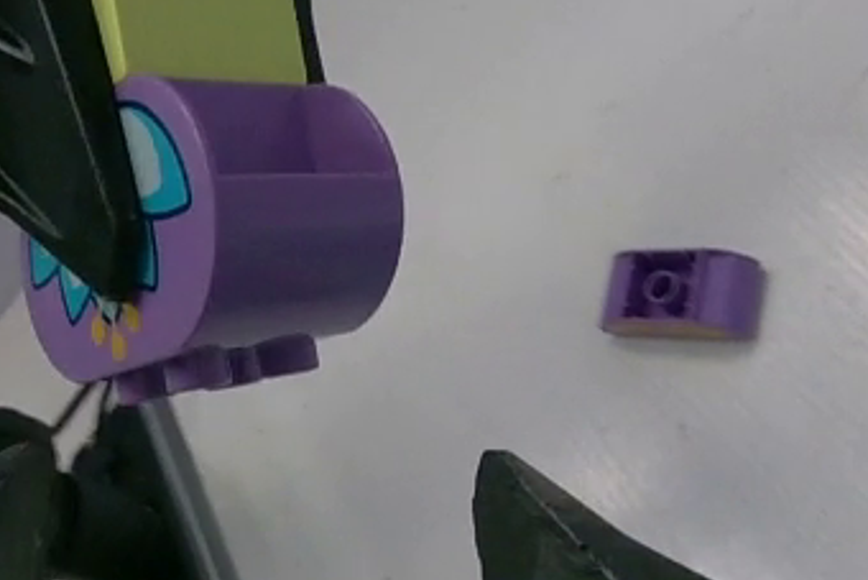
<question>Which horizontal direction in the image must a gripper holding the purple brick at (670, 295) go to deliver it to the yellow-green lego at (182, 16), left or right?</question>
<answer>left</answer>
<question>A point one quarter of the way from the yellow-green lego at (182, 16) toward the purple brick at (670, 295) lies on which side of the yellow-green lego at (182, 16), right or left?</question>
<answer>right</answer>
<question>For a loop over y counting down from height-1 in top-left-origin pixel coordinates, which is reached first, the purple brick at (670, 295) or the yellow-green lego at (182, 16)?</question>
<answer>the purple brick</answer>
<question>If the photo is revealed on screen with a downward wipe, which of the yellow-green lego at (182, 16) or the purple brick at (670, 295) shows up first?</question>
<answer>the yellow-green lego</answer>
